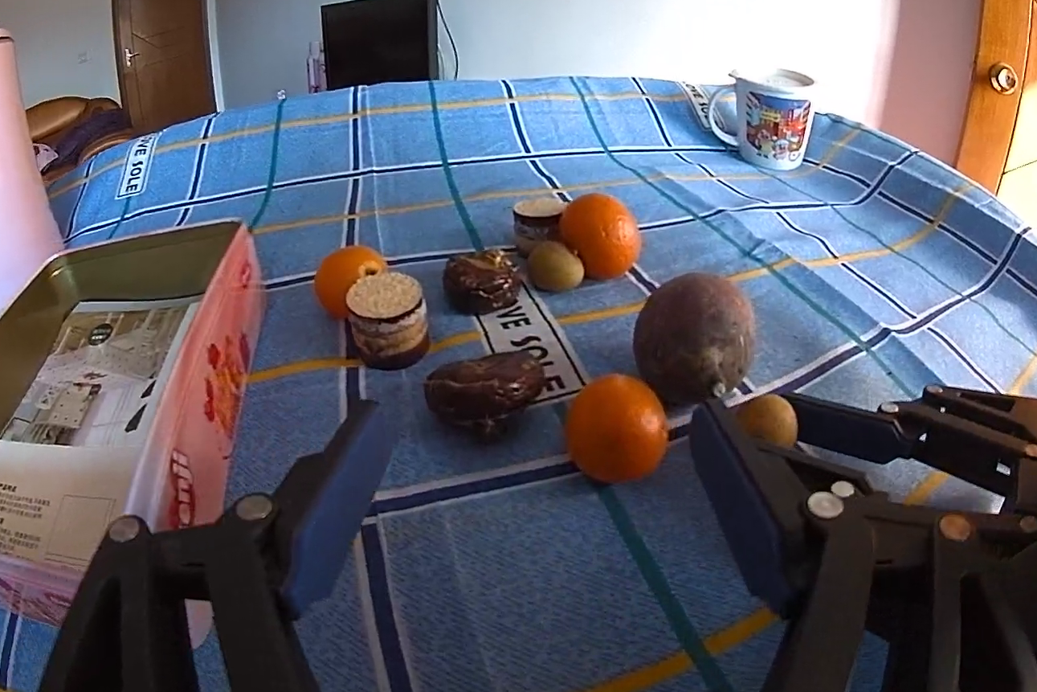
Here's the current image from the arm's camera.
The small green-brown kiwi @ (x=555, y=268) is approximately 28 millimeters in width.
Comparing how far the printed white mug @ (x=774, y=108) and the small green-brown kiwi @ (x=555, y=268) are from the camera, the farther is the printed white mug.
